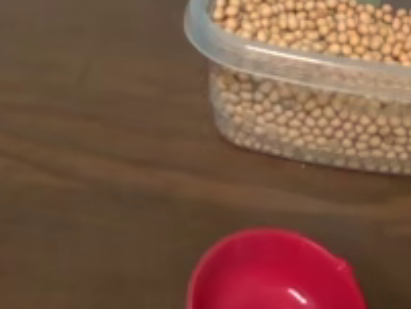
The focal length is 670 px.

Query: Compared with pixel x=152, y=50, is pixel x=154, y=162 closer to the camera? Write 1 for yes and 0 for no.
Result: 1
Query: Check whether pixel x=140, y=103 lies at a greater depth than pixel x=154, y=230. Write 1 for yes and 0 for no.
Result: 1
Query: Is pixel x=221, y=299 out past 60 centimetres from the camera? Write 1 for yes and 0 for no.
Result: 0
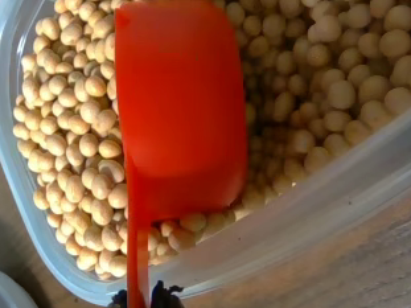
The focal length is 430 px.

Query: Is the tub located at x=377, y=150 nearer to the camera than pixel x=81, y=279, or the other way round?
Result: the tub located at x=377, y=150
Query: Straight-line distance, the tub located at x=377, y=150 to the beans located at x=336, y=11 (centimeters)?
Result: 5.7 centimetres
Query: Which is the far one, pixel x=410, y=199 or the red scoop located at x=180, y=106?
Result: pixel x=410, y=199
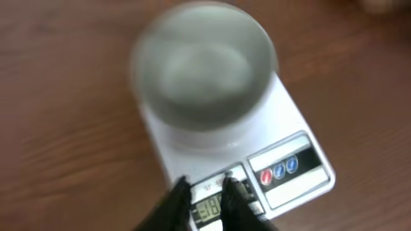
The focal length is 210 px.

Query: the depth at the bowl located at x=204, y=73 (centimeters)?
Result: 22.2 centimetres
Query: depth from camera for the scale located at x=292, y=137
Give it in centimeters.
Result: 21.3 centimetres
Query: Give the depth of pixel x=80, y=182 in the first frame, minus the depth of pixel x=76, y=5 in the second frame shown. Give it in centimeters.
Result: 17.6 centimetres
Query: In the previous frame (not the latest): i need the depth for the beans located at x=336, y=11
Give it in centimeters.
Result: 12.6 centimetres
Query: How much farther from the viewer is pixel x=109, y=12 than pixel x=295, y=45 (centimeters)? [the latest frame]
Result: 4.2 centimetres
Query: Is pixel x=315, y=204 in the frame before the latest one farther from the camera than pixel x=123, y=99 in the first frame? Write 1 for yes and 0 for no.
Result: 0
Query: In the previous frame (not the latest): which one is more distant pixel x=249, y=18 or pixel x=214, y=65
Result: pixel x=249, y=18
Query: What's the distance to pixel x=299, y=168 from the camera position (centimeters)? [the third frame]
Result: 20.8 centimetres
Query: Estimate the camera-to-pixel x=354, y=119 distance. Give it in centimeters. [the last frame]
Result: 23.4 centimetres
